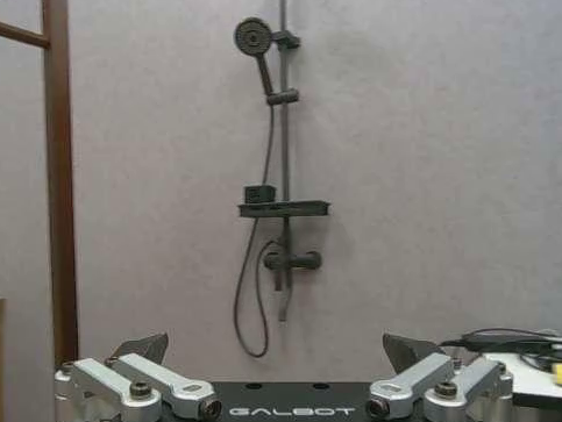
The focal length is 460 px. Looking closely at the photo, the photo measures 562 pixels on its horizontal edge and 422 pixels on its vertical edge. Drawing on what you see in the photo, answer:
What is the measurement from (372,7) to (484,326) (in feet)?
3.325

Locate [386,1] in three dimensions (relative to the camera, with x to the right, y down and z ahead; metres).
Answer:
(0.322, -0.640, 1.447)

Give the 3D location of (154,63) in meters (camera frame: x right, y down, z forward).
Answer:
(-0.490, -0.569, 1.759)

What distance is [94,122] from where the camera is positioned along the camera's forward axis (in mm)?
1856

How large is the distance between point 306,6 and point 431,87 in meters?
0.499

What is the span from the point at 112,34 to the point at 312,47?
2.838 ft

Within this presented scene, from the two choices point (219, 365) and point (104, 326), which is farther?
point (104, 326)

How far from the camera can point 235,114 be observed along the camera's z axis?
1621 mm

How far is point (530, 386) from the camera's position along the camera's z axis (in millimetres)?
823

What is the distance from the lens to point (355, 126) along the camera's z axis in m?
1.464

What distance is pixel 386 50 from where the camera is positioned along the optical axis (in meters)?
1.439

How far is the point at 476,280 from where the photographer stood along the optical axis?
51.73 inches

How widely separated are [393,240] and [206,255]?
658mm

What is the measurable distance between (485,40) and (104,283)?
5.179 ft

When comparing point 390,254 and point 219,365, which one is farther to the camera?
point 219,365

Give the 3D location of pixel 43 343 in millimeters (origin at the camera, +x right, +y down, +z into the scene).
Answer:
(-1053, 588, 1921)

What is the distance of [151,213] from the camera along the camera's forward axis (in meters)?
1.730

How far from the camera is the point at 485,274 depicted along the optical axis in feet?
4.286

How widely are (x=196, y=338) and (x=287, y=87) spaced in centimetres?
94.7

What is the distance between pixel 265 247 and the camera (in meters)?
1.516

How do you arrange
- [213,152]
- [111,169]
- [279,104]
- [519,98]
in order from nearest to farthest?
[519,98], [279,104], [213,152], [111,169]

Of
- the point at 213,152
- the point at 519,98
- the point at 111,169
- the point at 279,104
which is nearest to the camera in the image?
the point at 519,98

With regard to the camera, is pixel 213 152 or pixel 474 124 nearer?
pixel 474 124
